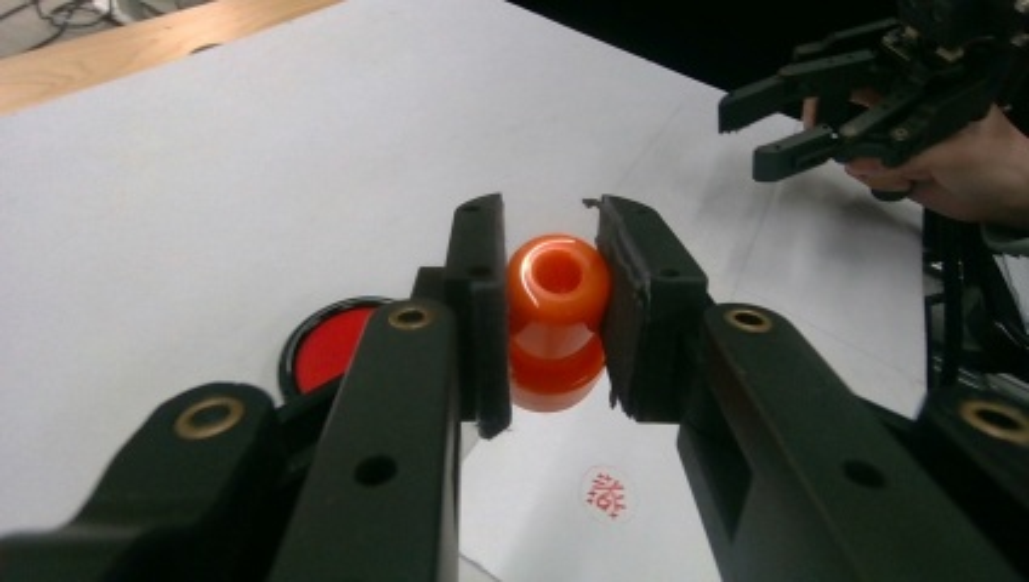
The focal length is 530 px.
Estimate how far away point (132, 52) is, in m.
0.380
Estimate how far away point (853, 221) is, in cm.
37.2
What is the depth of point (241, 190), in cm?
28.1
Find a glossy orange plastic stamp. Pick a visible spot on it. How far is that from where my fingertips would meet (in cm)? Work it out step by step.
Where the fingertips would meet: pixel (537, 268), depth ~ 10.8 cm
Glossy orange plastic stamp: pixel (559, 280), depth ~ 10.4 cm
Ahead = object depth - fingertip depth = 10.4 - 10.8 = -0.4 cm
Right of the fingertips ~ 0.4 cm
Down from the fingertips ~ 0.2 cm
Straight-line distance = sqrt(ahead**2 + right**2 + down**2) = sqrt((-0.4)**2 + 0.4**2 + 0.2**2) = 0.6 cm
